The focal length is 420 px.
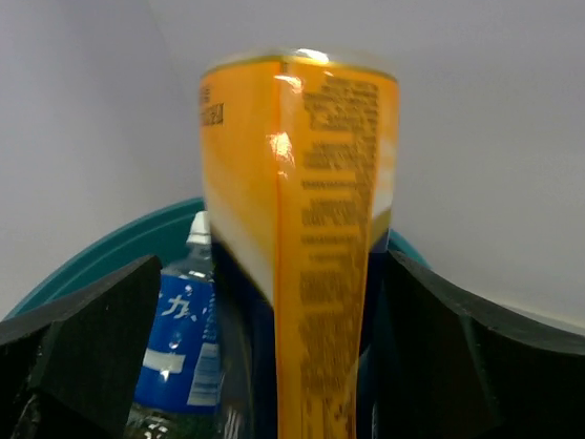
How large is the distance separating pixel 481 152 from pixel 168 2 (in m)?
0.39

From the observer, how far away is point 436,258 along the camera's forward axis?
51.5cm

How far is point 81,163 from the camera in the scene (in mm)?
464

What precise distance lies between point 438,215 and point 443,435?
1.310 feet

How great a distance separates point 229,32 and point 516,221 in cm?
37.0

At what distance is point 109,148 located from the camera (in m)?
0.49

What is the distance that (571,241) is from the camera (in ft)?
1.30

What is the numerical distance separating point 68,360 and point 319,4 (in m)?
0.39

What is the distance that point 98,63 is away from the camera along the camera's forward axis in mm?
452

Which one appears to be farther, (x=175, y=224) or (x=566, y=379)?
(x=175, y=224)

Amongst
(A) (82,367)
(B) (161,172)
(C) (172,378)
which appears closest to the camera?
(A) (82,367)

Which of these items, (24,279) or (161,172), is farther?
(161,172)

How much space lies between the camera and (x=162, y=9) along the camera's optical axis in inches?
19.35

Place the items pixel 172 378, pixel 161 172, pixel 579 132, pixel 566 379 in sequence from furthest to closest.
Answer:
pixel 161 172 > pixel 579 132 > pixel 172 378 > pixel 566 379

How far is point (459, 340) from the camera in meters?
0.09

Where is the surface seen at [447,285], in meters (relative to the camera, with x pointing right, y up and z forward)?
(0.041, -0.018, 0.112)

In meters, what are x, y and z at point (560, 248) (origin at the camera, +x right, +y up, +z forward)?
(0.263, -0.028, 0.410)

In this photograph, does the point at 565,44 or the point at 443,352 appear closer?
the point at 443,352

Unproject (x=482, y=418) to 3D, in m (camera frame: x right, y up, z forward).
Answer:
(0.035, -0.037, 0.078)

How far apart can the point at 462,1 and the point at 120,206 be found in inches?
16.93

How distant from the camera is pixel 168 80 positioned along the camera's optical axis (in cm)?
52.8

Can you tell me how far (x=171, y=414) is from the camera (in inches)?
8.02

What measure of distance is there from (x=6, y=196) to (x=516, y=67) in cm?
48.7
